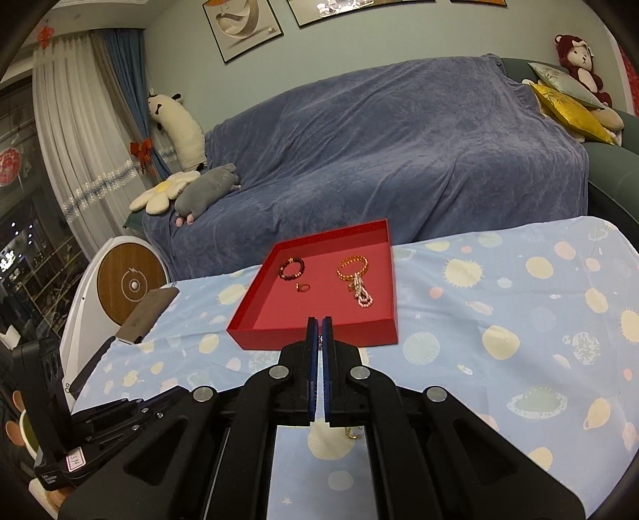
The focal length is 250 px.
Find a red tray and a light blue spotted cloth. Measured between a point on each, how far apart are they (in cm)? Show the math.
Red tray: at (271, 315), depth ≈ 40.9 cm
Light blue spotted cloth: at (522, 320), depth ≈ 22.3 cm
Gap across the image ≈ 33.7 cm
Depth gap = 40.9 − 22.3 = 18.6 cm
Straight-line distance = √(gap across the image² + depth gap²) = √(33.7² + 18.6²) = 38.5 cm
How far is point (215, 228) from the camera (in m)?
1.060
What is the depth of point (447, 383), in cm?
21.5
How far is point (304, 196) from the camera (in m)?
0.913
